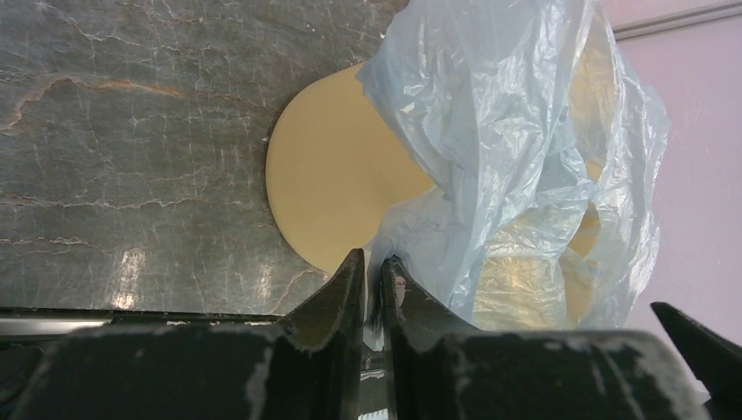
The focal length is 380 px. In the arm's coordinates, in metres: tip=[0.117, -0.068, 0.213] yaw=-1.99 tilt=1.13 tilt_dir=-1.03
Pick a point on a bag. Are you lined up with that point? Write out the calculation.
Bag: pixel (507, 131)
Where the gripper would land if lowered vertically: (372, 258)
Error right in the image: about 0.027 m
Error up in the image: about 0.048 m
Image right, in the arm's axes = (cos(yaw), sin(yaw)) = (cos(-1.99), sin(-1.99)) = (-0.407, -0.913)
Image up, in the arm's axes = (-sin(yaw), cos(yaw)) = (0.913, -0.407)
Move = error right * image right + error up * image up = 0.027 * (-0.407, -0.913) + 0.048 * (0.913, -0.407) = (0.033, -0.044) m
Goal = tip + move = (0.117, -0.068) + (0.033, -0.044) = (0.150, -0.112) m
Length of the move = sqrt(0.033^2 + (-0.044)^2) = 0.055 m
Lined up (within 0.02 m)? 0.055 >= 0.02, so no
